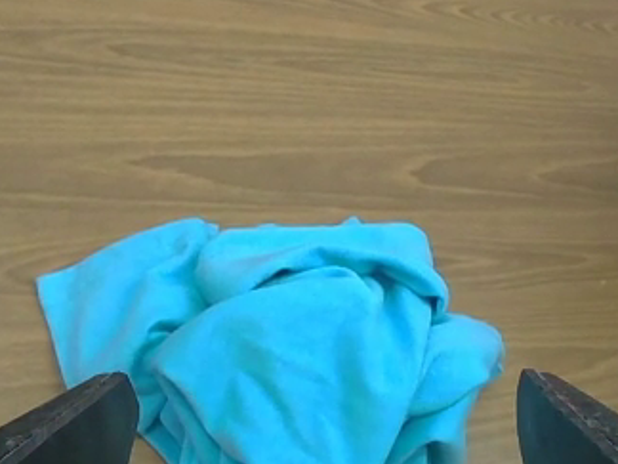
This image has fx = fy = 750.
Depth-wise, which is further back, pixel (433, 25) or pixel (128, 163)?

pixel (433, 25)

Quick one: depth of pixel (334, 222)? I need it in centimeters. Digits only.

48.5

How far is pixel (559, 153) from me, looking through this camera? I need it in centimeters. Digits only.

57.8

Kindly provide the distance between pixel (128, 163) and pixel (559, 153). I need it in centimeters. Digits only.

32.5

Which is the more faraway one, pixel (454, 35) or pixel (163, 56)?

pixel (454, 35)

